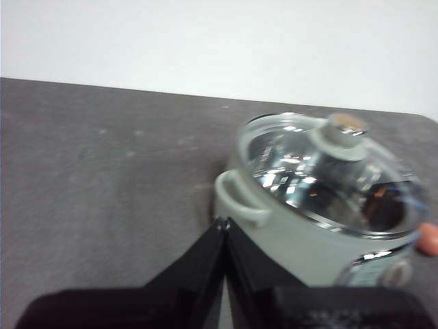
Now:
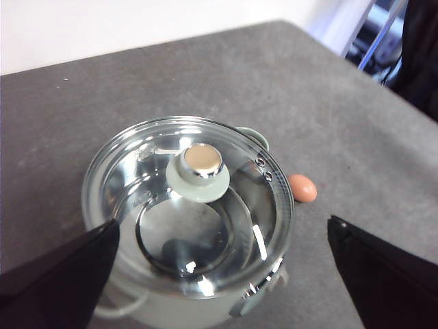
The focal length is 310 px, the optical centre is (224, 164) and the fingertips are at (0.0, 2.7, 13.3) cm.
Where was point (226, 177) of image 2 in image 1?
[363, 150]
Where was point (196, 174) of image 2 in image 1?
[339, 129]
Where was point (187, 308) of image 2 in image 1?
[306, 239]
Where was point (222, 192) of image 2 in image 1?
[357, 156]
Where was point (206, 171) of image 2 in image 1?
[350, 130]
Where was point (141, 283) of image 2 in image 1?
[271, 193]
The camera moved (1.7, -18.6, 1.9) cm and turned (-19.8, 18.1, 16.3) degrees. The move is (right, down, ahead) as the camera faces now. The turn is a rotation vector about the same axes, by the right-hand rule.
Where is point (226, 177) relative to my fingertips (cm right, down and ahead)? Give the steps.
Same point in image 1: (363, 150)
Lens distortion: small
Corrected for the turn = (363, 150) rotated by (19.8, -18.1, -16.3) degrees = (240, 17)
Shift in y = 17 - 177 = -160 px
Pixels from centre = 17 - 164 = -147 px
Depth = (focal length × move down - pixels from centre × move ahead) / shift = (310 × (-18.6) - (-147) × 1.9) / (-160) = (-5766 - (-279.3)) / (-160) = -5486.7 / (-160) = 34.3 cm
Right of the camera = (x - centre x) × depth / focal length = (226 - 224) × 34.3 / 310 = 0.2 cm
Down from the camera = (y - centre y) × depth / focal length = (177 - 164) × 34.3 / 310 = 1.4 cm
From the fingertips = (right, down, depth) - fingertips = (0.2, 1.4, 34.3) - (0.0, 2.7, 13.3) = (0.2, -1.3, 21.0) cm
Would the fingertips close on that exact spot? no
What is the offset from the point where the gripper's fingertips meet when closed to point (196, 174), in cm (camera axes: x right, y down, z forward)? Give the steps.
Same point in image 1: (339, 129)
Lens distortion: small
Corrected for the turn = (339, 129) rotated by (19.8, -18.1, -16.3) degrees = (213, -2)
Shift in y = -2 - 174 = -176 px
Pixels from centre = -2 - 164 = -166 px
Depth = (focal length × move down - pixels from centre × move ahead) / shift = (310 × (-18.6) - (-166) × 1.9) / (-176) = (-5766 - (-315.4)) / (-176) = -5450.6 / (-176) = 31.0 cm
Right of the camera = (x - centre x) × depth / focal length = (196 - 224) × 31.0 / 310 = -2.8 cm
Down from the camera = (y - centre y) × depth / focal length = (174 - 164) × 31.0 / 310 = 1.0 cm
From the fingertips = (right, down, depth) - fingertips = (-2.8, 1.0, 31.0) - (0.0, 2.7, 13.3) = (-2.8, -1.7, 17.7) cm
Would the fingertips close on that exact spot? no
